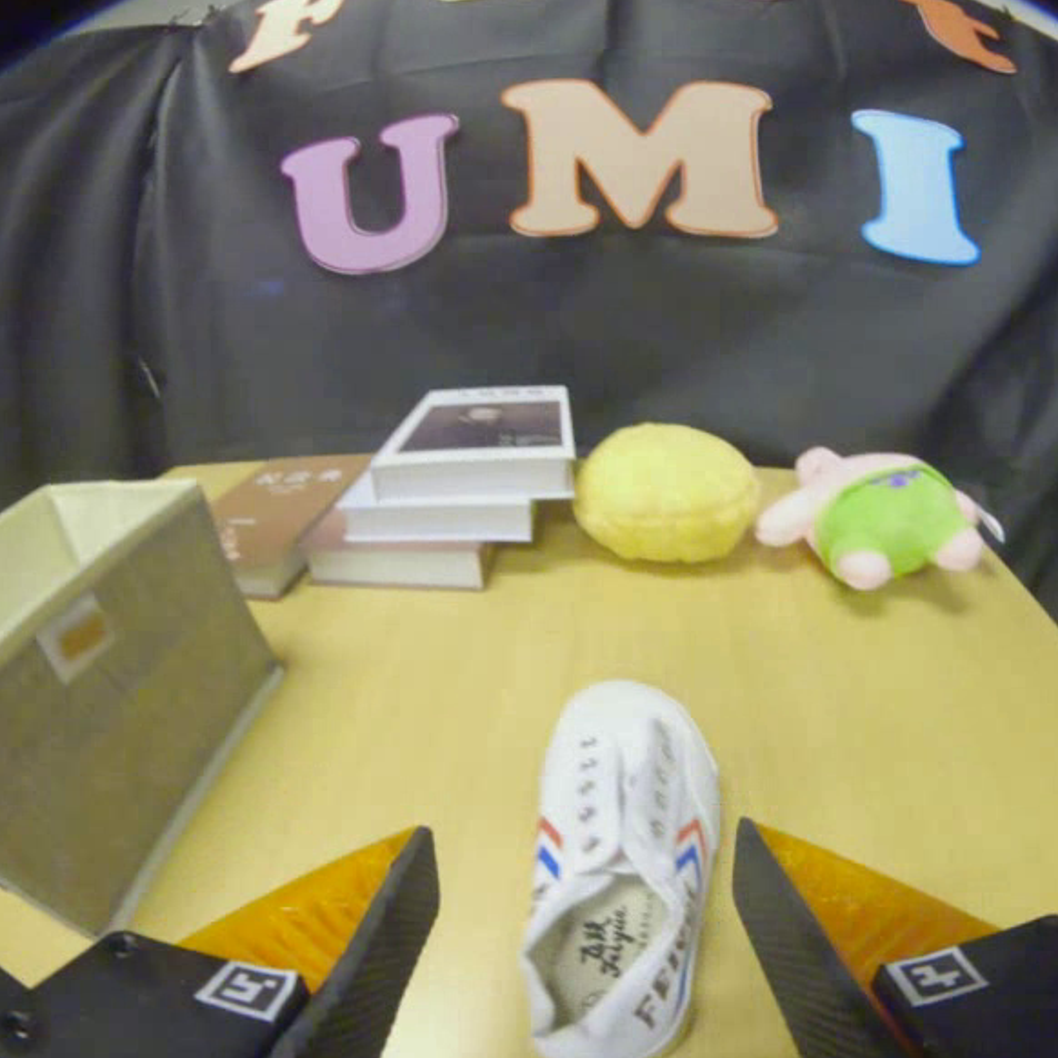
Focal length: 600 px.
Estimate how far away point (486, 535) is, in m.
0.493
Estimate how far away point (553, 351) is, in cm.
80.2
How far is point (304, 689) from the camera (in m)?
0.386
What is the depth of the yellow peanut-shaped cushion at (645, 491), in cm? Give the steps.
Physical span ≈ 15.6 cm
Opposite edges: (577, 487), (757, 498)
Apparent span = sqrt((757 - 577)^2 + (498 - 487)^2) = 180 px
Distance from the camera = focal length * physical span / apparent span = 600 * 15.6 / 180 = 52.0 cm
